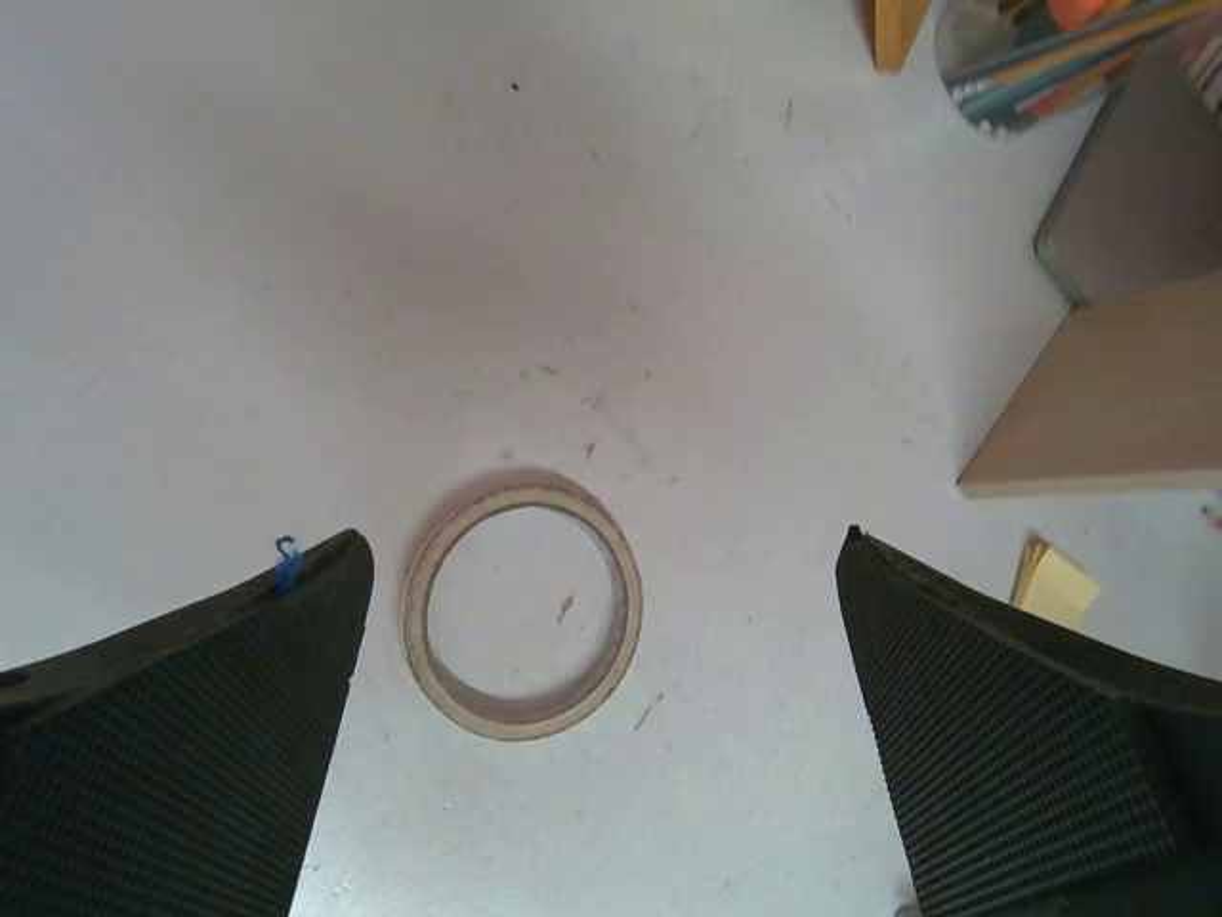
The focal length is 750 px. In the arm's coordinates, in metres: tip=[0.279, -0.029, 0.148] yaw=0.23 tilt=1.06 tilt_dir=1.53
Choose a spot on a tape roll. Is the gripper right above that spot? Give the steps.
Tape roll: at (499, 717)
Where the gripper would land: (443, 548)
Gap right in the image ≈ 0.024 m
Gap up in the image ≈ -0.061 m
Image right, in the arm's axes = (cos(yaw), sin(yaw)) = (cos(0.23), sin(0.23)) = (0.974, 0.228)
Image up, in the arm's axes = (-sin(yaw), cos(yaw)) = (-0.228, 0.974)
Move = gap right × image right + gap up × image up = 0.024 × (0.974, 0.228) + (-0.061) × (-0.228, 0.974) = (0.037, -0.054) m
Goal = tip + move = (0.279, -0.029) + (0.037, -0.054) = (0.316, -0.083) m
Distance to move = √(0.037² + (-0.054)²) = 0.065 m
Lined up (within 0.02 m)? 0.065 ≥ 0.02, so no
